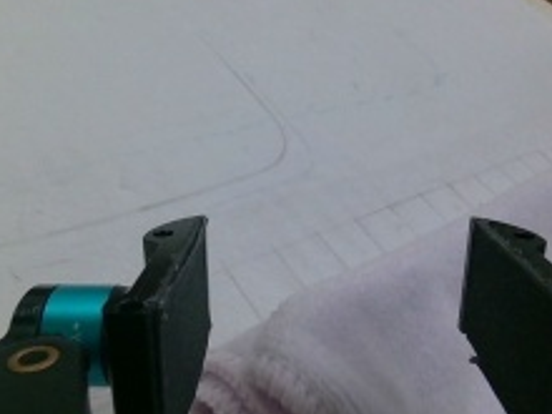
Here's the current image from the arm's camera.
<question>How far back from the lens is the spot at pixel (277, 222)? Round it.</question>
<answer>Close to 0.19 m.</answer>
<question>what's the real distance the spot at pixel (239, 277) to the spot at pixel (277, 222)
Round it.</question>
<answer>I get 0.03 m.</answer>
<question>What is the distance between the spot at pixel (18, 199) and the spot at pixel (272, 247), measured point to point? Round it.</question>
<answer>Straight line: 0.08 m.</answer>
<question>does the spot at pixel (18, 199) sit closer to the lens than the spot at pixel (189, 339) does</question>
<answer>no</answer>
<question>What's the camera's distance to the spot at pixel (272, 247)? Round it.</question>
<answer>That's 0.18 m.</answer>
